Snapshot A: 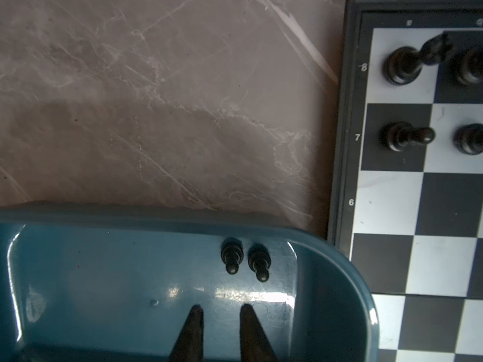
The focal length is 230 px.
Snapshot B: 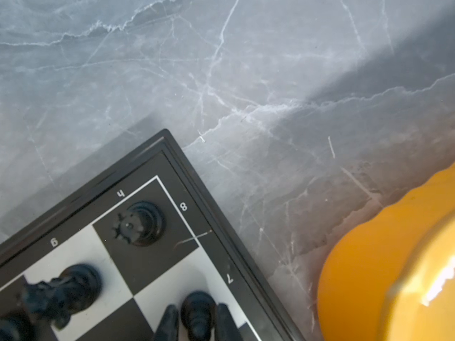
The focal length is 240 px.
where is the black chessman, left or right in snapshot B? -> left
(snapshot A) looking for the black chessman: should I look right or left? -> right
